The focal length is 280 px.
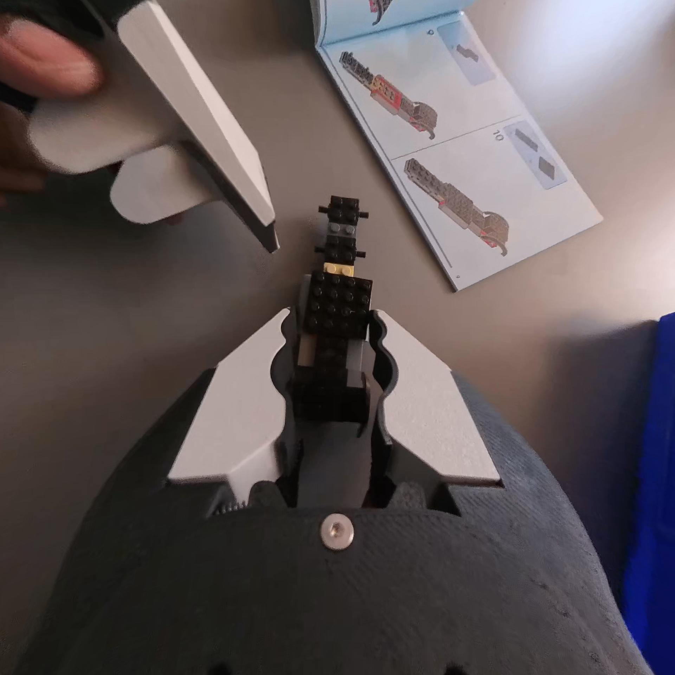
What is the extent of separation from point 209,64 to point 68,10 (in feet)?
0.422

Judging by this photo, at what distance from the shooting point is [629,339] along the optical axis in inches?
7.13

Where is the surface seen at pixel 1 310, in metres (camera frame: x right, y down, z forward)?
(-0.167, -0.013, 0.141)

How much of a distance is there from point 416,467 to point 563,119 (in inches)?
11.34

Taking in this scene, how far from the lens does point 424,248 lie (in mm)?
178

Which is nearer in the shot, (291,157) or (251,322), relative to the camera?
(251,322)

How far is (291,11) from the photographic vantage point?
20.4 cm

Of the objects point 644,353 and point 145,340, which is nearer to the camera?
point 145,340

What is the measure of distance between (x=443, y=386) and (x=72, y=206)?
0.210 m

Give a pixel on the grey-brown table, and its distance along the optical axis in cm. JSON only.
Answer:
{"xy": [109, 328], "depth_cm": 14.6}

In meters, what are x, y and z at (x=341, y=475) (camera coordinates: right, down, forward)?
(0.002, 0.070, 0.144)

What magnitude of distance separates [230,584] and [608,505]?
208mm

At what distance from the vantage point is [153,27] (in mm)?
82

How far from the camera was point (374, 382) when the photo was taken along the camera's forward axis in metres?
0.156

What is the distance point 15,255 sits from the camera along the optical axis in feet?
0.483

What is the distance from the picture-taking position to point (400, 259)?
174 mm

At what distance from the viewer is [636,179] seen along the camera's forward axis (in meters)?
0.210

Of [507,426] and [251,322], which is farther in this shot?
[251,322]
